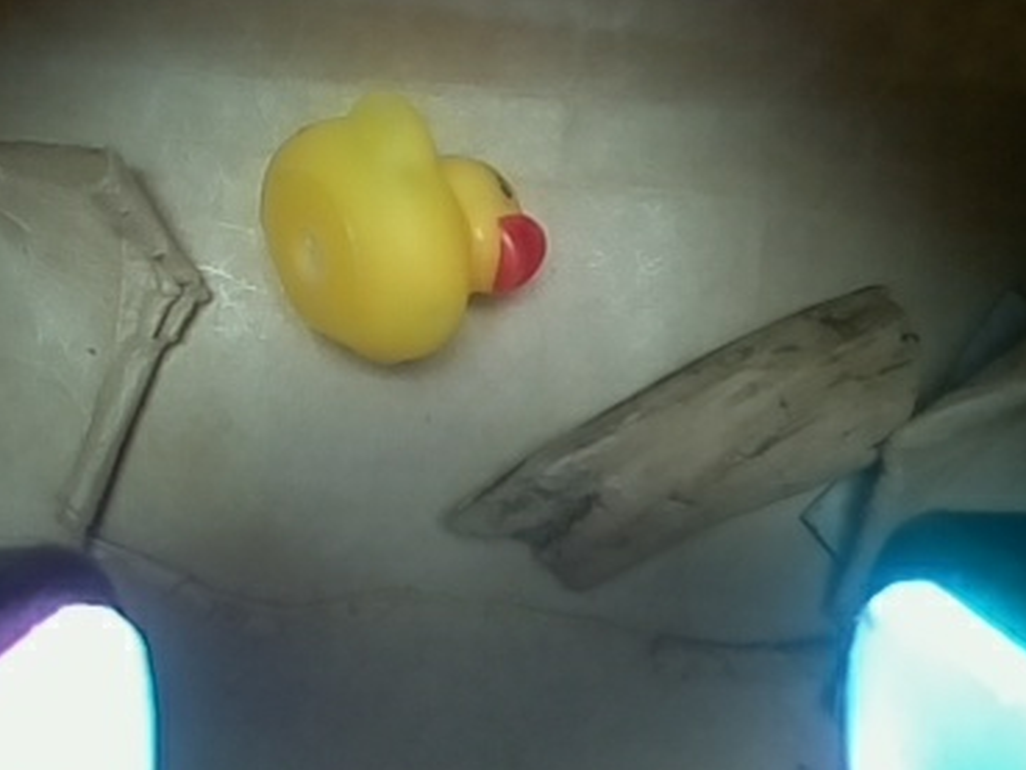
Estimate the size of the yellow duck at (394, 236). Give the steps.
Real span ≈ 3.0 cm
Opposite edges: (312, 126), (458, 322)
Span in pixels = √((458 - 312)² + (322 - 126)²) = 244 px
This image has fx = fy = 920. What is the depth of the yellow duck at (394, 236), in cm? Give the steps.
Depth = focal length · real span / span in pixels = 920 · 3.0 / 244 = 11.3 cm
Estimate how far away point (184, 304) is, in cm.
12.6
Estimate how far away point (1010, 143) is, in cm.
12.7
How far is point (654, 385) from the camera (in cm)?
12.8
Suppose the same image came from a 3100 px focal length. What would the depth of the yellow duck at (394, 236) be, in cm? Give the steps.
Depth = focal length · real span / span in pixels = 3100 · 3.0 / 244 = 38.1 cm
